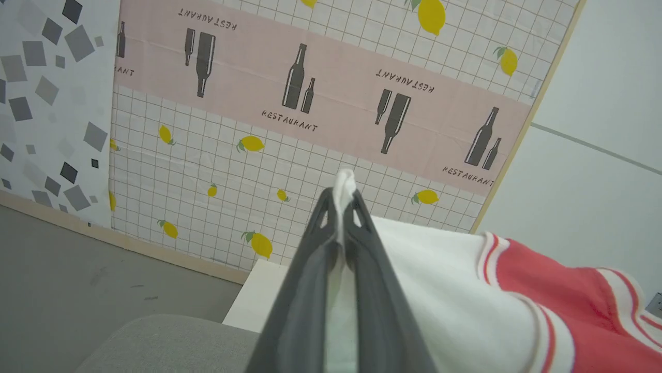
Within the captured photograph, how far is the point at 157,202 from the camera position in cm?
86.9

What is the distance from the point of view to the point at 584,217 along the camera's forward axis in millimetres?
981

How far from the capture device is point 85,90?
74.9 centimetres

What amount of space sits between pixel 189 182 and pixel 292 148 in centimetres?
37.5

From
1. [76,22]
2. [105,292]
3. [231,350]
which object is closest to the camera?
[231,350]

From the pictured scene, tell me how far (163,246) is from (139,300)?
199 mm

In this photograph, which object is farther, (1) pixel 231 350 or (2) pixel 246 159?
(2) pixel 246 159

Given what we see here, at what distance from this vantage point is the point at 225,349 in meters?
0.390

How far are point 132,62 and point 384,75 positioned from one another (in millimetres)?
744

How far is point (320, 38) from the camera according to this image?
0.692 metres

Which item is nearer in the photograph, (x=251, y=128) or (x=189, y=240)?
(x=251, y=128)

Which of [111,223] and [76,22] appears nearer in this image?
[76,22]

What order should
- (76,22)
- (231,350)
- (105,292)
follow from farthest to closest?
(105,292) > (76,22) > (231,350)

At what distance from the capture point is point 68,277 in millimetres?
777

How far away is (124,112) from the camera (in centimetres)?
77.0

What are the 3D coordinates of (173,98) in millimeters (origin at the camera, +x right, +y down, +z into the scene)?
(-477, -239, 753)

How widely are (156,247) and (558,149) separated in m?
1.553

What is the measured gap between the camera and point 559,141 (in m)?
0.903

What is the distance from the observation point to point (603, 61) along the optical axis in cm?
81.0

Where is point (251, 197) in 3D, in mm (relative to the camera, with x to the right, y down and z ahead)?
(-267, 67, 845)

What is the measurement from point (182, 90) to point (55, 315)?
0.747m

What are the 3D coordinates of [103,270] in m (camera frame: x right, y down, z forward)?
(-0.796, 0.329, 0.843)

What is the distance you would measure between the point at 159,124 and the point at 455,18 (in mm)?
928
